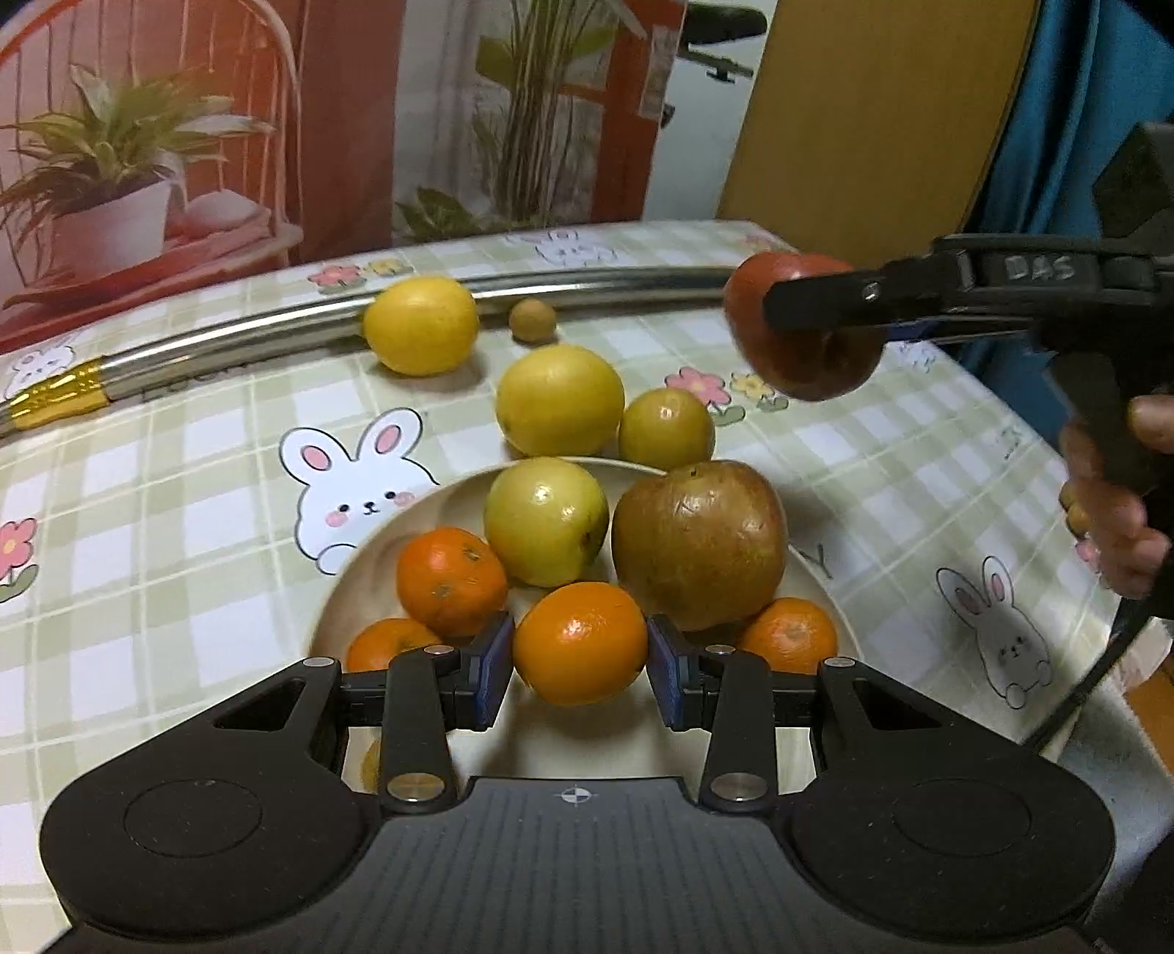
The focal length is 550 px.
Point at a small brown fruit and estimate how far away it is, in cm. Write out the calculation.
Location: (533, 321)
Endpoints: (508, 325), (557, 321)
Size in the image = √((557 − 508)² + (325 − 321)²) = 49 px
Actual size ≈ 2.9 cm
Distance = focal length × actual size ÷ size in the image = 550 × 2.9 ÷ 49 = 32.6 cm
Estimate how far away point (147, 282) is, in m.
0.420
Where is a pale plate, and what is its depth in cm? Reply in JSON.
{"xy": [342, 591], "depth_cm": 16.8}
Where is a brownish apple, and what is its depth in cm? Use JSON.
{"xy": [698, 543], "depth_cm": 16.9}
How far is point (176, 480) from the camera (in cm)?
21.3
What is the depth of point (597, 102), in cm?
57.5
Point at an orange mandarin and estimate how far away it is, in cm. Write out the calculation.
Location: (579, 643)
Endpoints: (568, 585), (592, 703)
Size in the image = √((592 − 568)² + (703 − 585)²) = 120 px
Actual size ≈ 3.2 cm
Distance = focal length × actual size ÷ size in the image = 550 × 3.2 ÷ 120 = 14.7 cm
